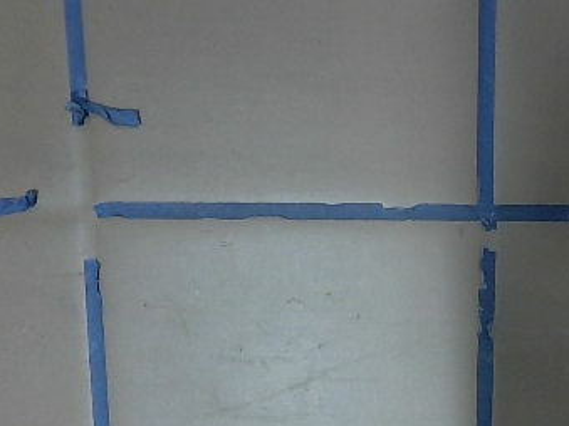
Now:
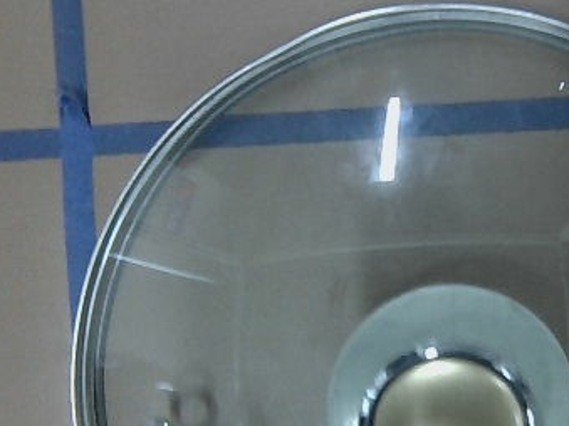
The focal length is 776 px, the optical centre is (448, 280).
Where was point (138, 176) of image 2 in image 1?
out of view
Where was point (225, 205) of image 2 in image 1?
out of view
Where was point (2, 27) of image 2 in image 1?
out of view
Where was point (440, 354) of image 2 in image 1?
out of view
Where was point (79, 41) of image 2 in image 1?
out of view
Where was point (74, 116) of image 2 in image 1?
out of view
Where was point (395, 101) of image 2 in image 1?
out of view
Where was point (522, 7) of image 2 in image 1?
out of view
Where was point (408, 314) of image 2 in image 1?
out of view
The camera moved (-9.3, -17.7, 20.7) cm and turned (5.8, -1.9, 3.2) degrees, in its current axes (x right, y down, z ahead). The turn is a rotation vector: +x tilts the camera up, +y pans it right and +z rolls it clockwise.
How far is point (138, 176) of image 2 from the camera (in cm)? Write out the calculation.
In image 1: out of view, so can't triangulate
Depth by eye ≈ 24.8 cm
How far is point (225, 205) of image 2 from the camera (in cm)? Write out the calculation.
In image 1: out of view, so can't triangulate
Depth by eye ≈ 25.2 cm
